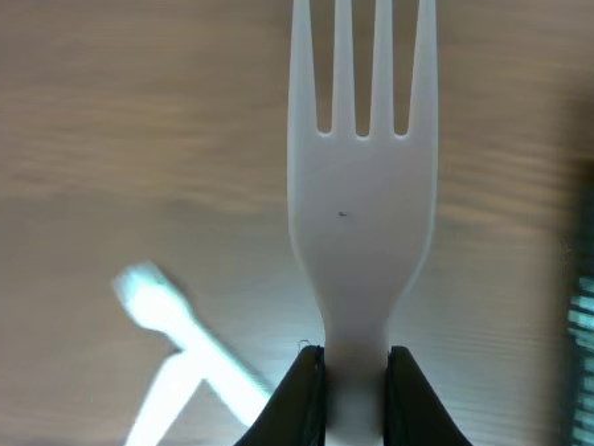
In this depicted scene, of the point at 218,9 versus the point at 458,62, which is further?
the point at 218,9

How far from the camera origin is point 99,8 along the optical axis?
35.0cm

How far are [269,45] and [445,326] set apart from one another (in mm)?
256

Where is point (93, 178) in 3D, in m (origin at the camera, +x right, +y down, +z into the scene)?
(-0.156, -0.035, 0.353)

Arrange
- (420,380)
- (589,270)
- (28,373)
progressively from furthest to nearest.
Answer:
1. (28,373)
2. (589,270)
3. (420,380)

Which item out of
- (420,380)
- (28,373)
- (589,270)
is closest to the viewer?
(420,380)

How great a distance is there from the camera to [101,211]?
0.352 metres

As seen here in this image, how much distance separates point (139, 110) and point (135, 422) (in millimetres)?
242

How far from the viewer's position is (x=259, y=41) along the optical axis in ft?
1.101

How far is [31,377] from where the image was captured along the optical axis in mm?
361

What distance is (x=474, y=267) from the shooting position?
31.9 centimetres

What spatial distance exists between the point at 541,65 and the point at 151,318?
360 mm

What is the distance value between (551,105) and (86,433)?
44.3 cm

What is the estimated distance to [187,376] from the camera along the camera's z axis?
34.5 centimetres

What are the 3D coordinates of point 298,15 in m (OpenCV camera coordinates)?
(0.002, -0.160, 0.331)

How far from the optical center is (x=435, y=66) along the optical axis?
31.7 centimetres

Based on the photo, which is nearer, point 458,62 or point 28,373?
point 458,62

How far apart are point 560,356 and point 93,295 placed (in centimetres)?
36.7

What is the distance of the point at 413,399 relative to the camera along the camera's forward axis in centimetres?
6.6

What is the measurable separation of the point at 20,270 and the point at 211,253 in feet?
0.490

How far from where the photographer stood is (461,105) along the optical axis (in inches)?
12.53

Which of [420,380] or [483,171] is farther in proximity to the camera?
[483,171]

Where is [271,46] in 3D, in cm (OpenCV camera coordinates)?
(-1.8, -13.6, 33.5)
